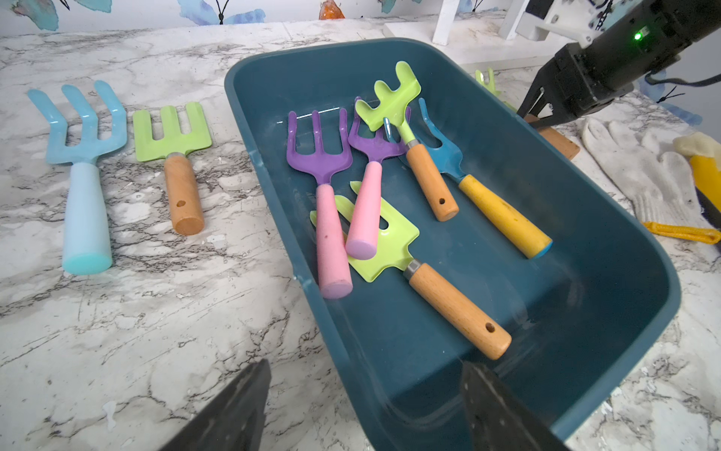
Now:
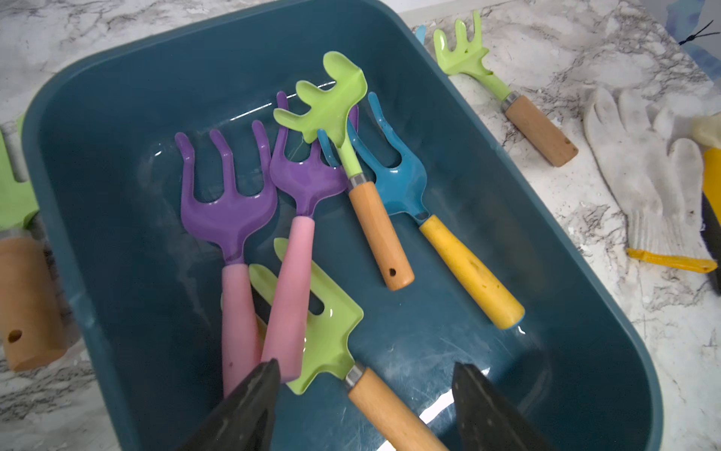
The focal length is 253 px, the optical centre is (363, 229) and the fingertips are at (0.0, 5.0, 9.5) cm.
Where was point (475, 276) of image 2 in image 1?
[508, 213]
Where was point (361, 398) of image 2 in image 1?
[423, 276]
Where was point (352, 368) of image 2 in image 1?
[412, 261]
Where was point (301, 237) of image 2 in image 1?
[374, 172]
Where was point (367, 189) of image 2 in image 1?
[421, 148]
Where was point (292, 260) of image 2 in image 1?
[367, 185]
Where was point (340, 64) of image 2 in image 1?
[406, 72]
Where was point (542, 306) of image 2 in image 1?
[567, 239]
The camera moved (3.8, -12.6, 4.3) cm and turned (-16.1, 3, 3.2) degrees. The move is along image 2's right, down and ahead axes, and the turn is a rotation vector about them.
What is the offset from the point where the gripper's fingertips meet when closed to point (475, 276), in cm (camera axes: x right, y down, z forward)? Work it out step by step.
Match in image 1: (508, 213)
Lens distortion: small
With the camera's turn undone = (508, 213) rotated by (16.1, -3, -3.2) degrees = (496, 132)
Parallax in y = 132 - 276 = -144 px
Pixels from centre = 132 - 229 = -97 px
Depth = (focal length * move down - pixels from centre * move ahead) / parallax = (253 * (-12.6) - (-97) * 4.3) / (-144) = (-3187.8 - (-417.1)) / (-144) = -2770.7 / (-144) = 19.2 cm
Right of the camera ≈ 8.5 cm
Down from the camera ≈ 3.3 cm
From the fingertips = (right, down, depth) - fingertips = (8.5, 3.3, 19.2) - (0.0, 5.0, 9.5) = (8.5, -1.7, 9.7) cm
Between the fingers? no
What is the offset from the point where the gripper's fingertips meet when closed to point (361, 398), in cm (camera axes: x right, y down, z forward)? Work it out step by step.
Match in image 1: (423, 276)
Lens distortion: small
With the camera's turn undone = (423, 276) rotated by (16.1, -3, -3.2) degrees = (409, 201)
Parallax in y = 201 - 398 = -197 px
Pixels from centre = 201 - 229 = -28 px
Depth = (focal length * move down - pixels from centre * move ahead) / parallax = (253 * (-12.6) - (-28) * 4.3) / (-197) = (-3187.8 - (-120.4)) / (-197) = -3067.4 / (-197) = 15.6 cm
Right of the camera ≈ -0.1 cm
Down from the camera ≈ 9.7 cm
From the fingertips = (right, down, depth) - fingertips = (-0.1, 9.7, 15.6) - (0.0, 5.0, 9.5) = (-0.1, 4.7, 6.1) cm
Between the fingers? no
